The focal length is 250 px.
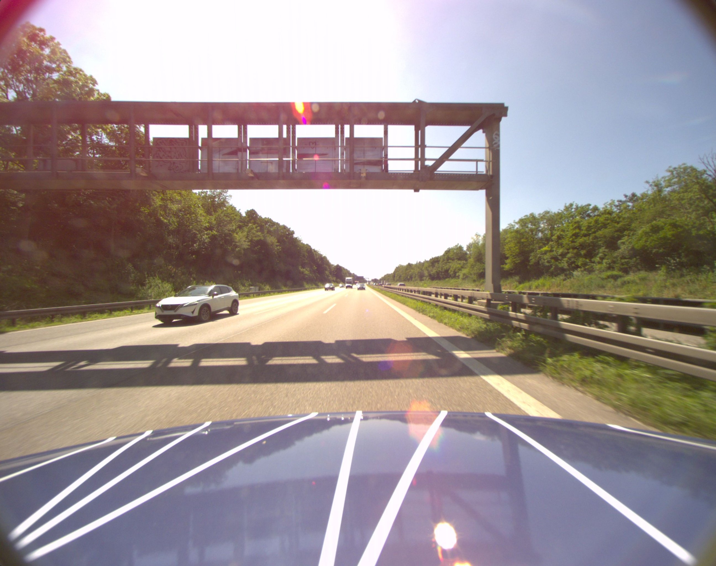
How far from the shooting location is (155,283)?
23051 millimetres

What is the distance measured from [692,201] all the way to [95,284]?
5968cm

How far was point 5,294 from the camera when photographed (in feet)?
41.4

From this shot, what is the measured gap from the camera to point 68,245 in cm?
2071

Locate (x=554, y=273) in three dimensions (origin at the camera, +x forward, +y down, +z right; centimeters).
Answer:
(3846, -194, 2984)

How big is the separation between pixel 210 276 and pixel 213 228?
28.4ft

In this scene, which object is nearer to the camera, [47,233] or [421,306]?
[421,306]

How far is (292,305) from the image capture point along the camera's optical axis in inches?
769

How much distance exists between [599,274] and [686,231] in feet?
28.1

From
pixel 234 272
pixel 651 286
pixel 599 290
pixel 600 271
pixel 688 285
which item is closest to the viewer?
pixel 688 285

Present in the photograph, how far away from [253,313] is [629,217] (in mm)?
48785

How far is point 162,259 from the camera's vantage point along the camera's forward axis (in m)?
28.6

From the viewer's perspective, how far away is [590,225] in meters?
34.9

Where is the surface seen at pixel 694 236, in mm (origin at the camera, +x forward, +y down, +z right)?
(22327, -4333, 29789)

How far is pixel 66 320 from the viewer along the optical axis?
1404 cm

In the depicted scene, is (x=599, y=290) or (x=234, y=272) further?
(x=234, y=272)

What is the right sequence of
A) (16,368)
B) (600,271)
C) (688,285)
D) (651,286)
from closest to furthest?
1. (16,368)
2. (688,285)
3. (651,286)
4. (600,271)

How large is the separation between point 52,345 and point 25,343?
1621mm

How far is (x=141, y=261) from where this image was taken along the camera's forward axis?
1064 inches

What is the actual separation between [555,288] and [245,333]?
39374mm

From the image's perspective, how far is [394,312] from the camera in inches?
528

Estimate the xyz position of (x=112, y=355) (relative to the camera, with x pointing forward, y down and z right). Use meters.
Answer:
(6.37, 1.75, -6.24)

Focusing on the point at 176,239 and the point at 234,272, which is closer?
the point at 176,239
